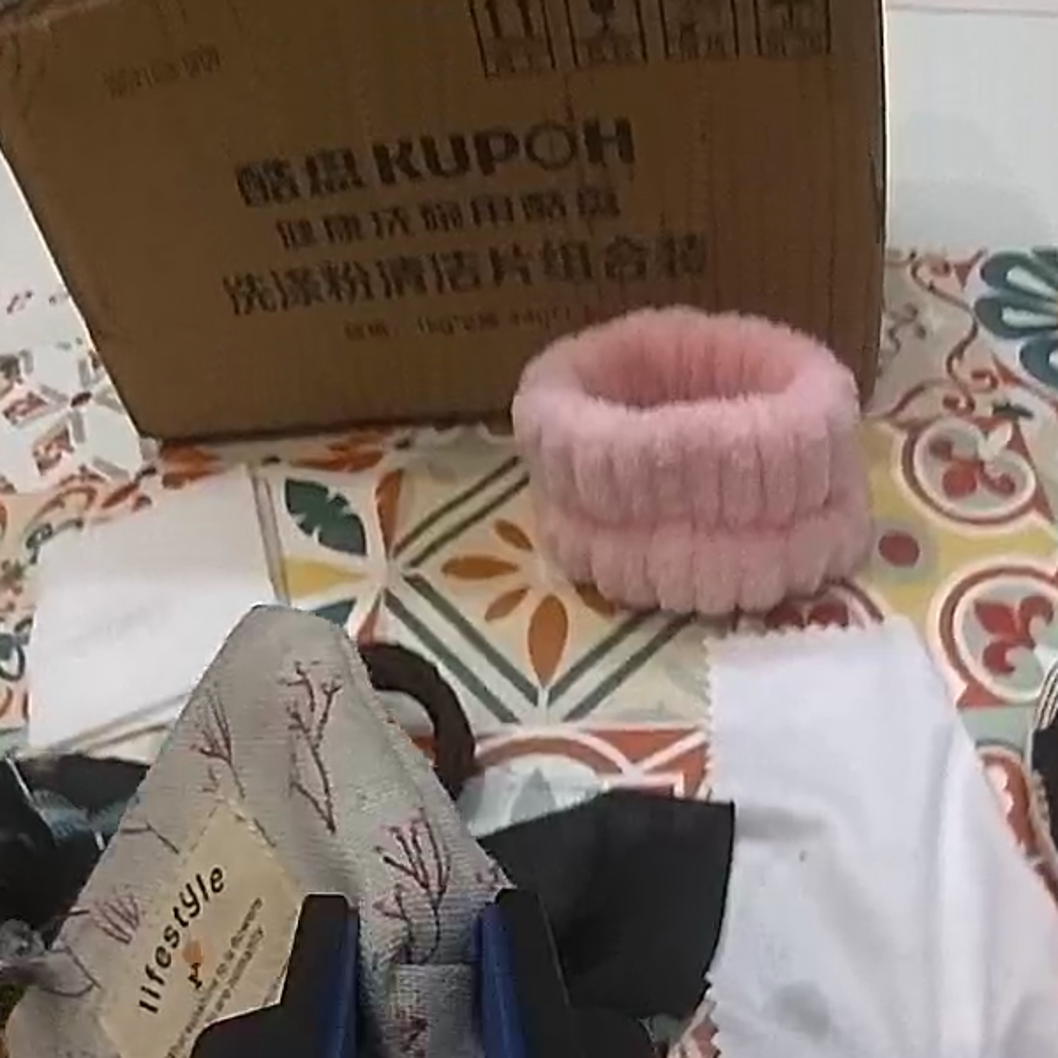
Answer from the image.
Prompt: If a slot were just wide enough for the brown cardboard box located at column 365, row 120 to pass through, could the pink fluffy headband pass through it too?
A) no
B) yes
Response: B) yes

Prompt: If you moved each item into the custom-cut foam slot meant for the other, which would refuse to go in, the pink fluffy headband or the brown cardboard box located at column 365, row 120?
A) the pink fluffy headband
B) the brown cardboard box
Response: B) the brown cardboard box

